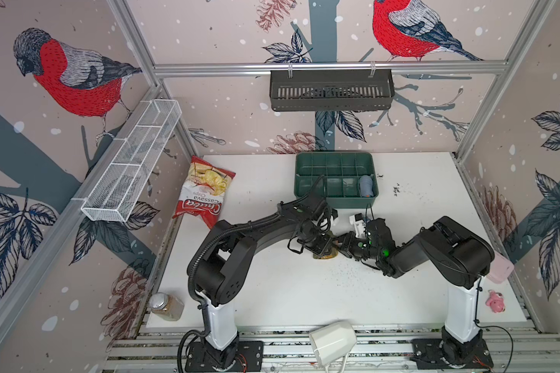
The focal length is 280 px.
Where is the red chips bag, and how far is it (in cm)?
(206, 184), 105.3 cm
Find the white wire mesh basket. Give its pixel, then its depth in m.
(112, 196), 0.706 m
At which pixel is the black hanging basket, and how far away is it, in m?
(290, 92), 0.947 m
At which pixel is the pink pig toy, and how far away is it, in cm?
(495, 300), 81.9 cm
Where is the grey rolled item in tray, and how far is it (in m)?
(365, 183), 1.040 m
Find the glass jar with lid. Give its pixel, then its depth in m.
(169, 308), 0.762 m
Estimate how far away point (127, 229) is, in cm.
84.4
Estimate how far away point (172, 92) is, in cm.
102.2
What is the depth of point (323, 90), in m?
1.074
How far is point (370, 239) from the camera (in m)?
0.799
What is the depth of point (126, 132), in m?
0.801
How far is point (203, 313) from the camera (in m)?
0.546
